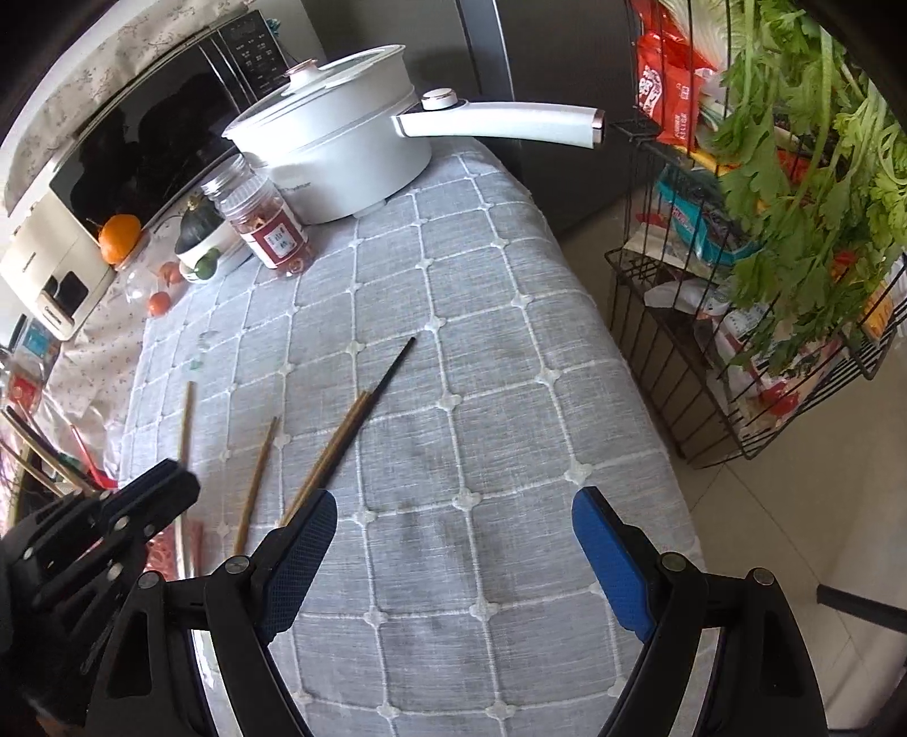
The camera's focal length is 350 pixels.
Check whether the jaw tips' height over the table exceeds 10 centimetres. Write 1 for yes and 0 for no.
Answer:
0
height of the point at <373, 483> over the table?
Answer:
It's 0.0 centimetres up.
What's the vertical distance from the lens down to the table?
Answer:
It's 21.3 centimetres up.
